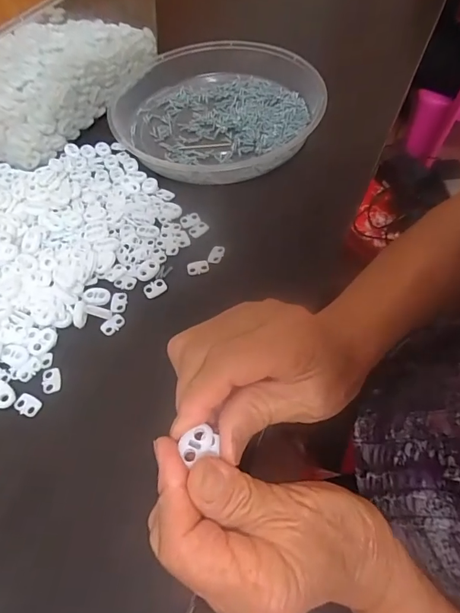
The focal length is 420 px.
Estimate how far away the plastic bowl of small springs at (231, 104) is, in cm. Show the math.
Edge pixels: (107, 112), (325, 112)
Real size ≈ 25.1 cm
Size in the image = 325 - 107 = 218 px
Distance = focal length · real size / size in the image = 420 · 25.1 / 218 = 48.4 cm
